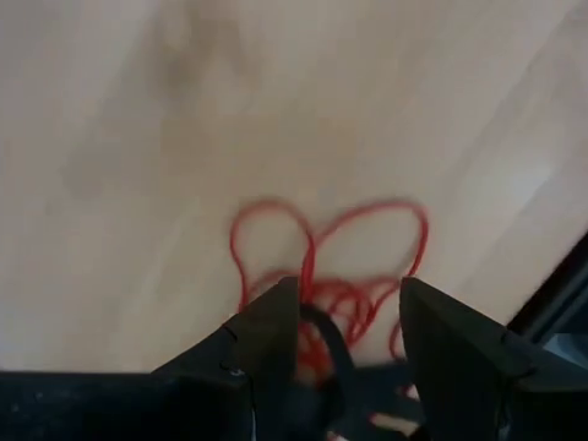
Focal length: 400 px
I wonder if the point at (390, 363) is further away from the camera than the point at (424, 178). True or false?
true
Does the point at (455, 96) fall at a range of less than 8 centimeters from the camera? True or false?
false
How far is the point at (424, 178) to the point at (214, 240)?
10.0 centimeters
Is the point at (214, 240) in excess of 30 centimeters from the lens? True or false?
false
